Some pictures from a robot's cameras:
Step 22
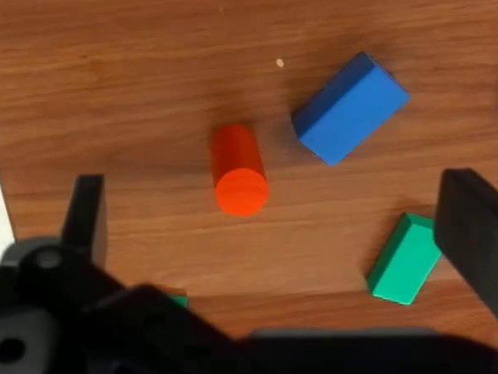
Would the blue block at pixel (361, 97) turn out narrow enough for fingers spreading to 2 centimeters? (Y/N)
N
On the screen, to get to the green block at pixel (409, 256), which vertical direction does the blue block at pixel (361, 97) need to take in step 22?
down
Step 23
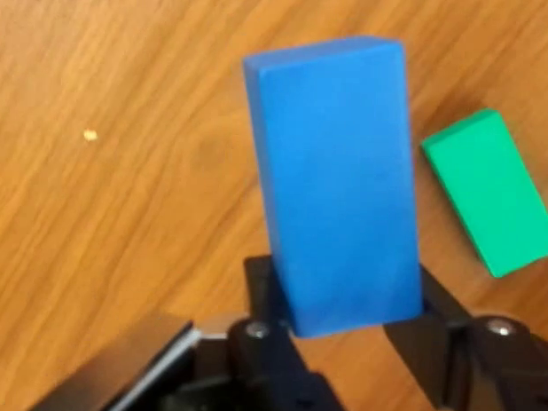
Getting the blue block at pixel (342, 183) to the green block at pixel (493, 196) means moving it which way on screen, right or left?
right
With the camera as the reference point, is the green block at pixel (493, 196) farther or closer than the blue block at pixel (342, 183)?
farther
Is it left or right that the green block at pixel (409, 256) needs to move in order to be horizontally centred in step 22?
left
